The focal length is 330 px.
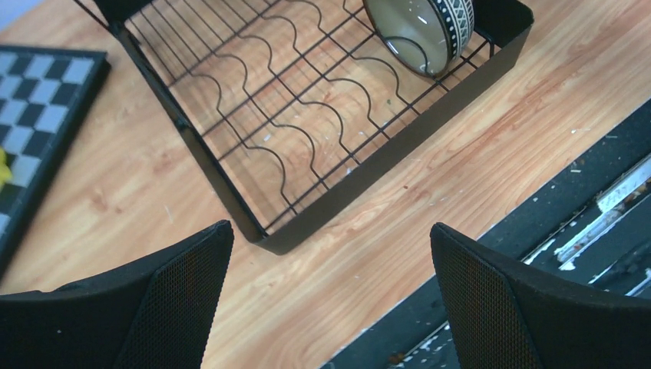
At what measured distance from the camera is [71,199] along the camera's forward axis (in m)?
0.387

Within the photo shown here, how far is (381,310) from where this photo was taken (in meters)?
0.274

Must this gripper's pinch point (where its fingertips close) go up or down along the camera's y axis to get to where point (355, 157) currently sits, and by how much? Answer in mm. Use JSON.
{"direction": "up", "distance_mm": 48}

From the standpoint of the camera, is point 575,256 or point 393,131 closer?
point 575,256

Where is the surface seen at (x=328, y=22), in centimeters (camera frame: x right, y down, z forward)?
(-0.4, -19.6, 39.1)

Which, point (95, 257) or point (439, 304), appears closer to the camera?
point (439, 304)

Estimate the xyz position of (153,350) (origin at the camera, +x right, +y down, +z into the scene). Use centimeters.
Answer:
(-4.6, 4.2, 8.4)

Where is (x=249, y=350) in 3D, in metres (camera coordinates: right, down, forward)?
(-0.071, 0.141, 0.286)

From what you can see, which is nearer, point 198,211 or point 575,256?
point 575,256

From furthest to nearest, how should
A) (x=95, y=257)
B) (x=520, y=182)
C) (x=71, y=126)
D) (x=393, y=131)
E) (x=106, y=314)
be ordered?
(x=71, y=126) > (x=95, y=257) > (x=393, y=131) > (x=520, y=182) > (x=106, y=314)

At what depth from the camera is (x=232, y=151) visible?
359 mm

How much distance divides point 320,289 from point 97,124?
0.360 m

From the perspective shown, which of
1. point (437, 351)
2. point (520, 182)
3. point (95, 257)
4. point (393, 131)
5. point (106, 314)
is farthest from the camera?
point (95, 257)

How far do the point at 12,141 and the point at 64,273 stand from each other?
0.195m

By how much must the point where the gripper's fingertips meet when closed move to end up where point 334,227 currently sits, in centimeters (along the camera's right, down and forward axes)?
(0.3, 1.8, 15.8)

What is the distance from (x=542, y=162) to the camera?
0.936 feet

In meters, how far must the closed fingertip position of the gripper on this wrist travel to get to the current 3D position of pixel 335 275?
0.154

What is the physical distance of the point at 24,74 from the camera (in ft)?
1.476

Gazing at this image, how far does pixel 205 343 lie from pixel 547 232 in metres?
0.270

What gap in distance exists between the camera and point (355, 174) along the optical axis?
0.251 metres

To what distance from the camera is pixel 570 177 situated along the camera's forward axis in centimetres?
28.0

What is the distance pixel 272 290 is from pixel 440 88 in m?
0.253

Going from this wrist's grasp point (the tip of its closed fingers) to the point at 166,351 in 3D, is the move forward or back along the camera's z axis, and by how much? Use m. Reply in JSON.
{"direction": "back", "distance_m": 0.059}

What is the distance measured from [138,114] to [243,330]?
29.6cm

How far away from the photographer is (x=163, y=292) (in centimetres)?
8.9

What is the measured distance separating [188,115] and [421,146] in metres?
0.268

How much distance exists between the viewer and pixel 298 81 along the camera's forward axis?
37.1 cm
